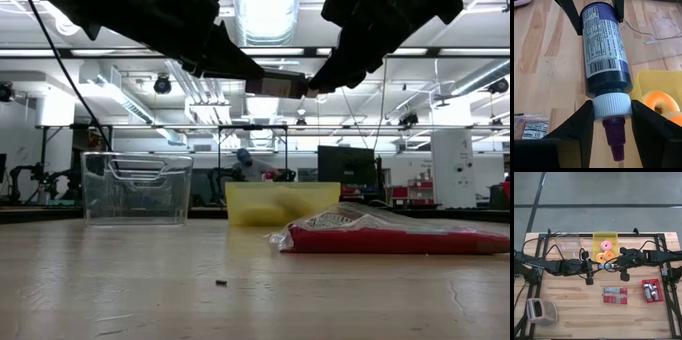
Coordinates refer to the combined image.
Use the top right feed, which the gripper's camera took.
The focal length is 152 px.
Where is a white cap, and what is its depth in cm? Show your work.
Location: (611, 103)
Edges: (593, 107), (630, 102)
Apparent size = sqrt((630 - 593)^2 + (107 - 102)^2) = 37 px
Actual size: about 2.3 cm
Depth = focal length * actual size / apparent size = 152 * 2.3 / 37 = 9.4 cm
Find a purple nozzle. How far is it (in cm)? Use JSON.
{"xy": [615, 135], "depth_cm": 9.2}
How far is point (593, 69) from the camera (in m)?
0.100
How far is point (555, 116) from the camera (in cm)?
28.6
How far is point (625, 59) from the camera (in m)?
0.107
